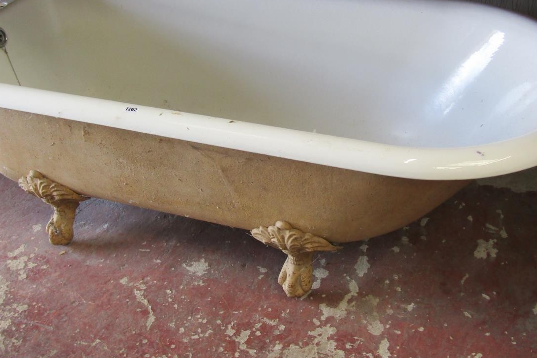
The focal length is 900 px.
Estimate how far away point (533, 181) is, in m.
2.425
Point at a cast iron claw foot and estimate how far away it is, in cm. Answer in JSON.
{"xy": [295, 253], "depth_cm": 206.8}
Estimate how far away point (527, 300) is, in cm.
209.3
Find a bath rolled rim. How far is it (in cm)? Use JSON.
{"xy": [268, 134], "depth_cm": 178.3}
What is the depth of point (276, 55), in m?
2.446
